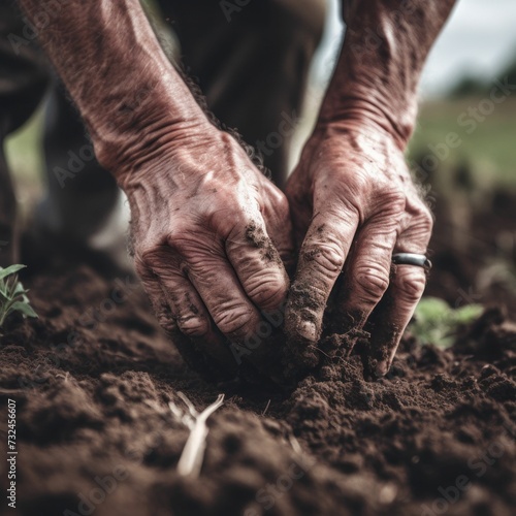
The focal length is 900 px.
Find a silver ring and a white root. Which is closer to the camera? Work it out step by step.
Silver ring: pixel (412, 260), depth ~ 51.7 cm
White root: pixel (195, 434), depth ~ 41.4 cm
Depths: 41.4 < 51.7
Answer: white root
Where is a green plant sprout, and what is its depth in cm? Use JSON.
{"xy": [441, 321], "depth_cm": 64.0}
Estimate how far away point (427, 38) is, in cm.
58.6
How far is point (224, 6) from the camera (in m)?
0.782
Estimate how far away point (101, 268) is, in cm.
84.2
